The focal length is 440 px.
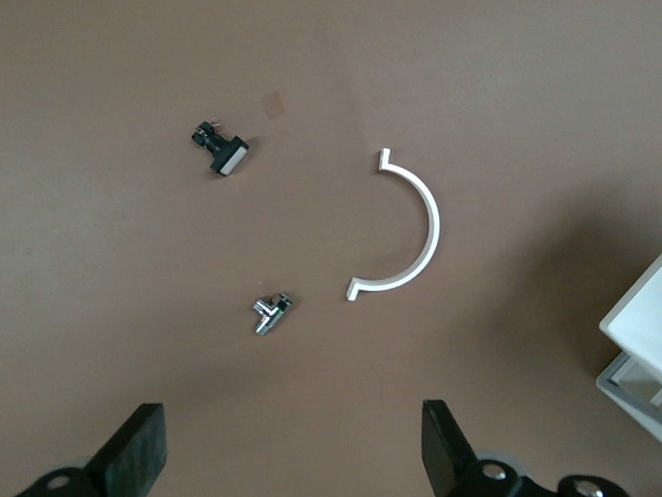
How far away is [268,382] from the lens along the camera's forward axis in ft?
1.914

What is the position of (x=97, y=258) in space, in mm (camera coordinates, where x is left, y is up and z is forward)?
(298, -13, 552)

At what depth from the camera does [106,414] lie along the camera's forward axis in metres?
0.579

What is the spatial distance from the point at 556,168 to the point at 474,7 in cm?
22.6

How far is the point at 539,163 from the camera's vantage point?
22.19 inches

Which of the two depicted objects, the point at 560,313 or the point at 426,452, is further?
the point at 560,313

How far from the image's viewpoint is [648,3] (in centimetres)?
54.4

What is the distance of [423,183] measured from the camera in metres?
0.560

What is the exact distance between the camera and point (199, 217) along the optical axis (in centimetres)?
55.2

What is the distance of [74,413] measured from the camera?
22.69 inches

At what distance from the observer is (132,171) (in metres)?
0.541

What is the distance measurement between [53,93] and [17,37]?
0.244 feet

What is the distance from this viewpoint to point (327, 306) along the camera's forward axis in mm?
574

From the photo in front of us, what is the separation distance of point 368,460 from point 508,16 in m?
0.606

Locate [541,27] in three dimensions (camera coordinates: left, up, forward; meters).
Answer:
(-0.261, 0.274, 0.542)

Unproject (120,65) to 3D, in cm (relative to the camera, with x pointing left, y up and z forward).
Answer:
(25.6, 22.3, 52.4)

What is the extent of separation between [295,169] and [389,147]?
12.1cm

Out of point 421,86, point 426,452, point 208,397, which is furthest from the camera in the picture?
point 208,397

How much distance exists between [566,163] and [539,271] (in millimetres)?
143

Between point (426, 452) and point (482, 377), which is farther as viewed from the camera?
point (482, 377)

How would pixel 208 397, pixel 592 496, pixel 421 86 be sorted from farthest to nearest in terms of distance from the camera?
pixel 208 397 → pixel 421 86 → pixel 592 496

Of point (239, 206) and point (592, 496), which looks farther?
point (239, 206)

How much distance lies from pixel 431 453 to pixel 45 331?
58.4 cm
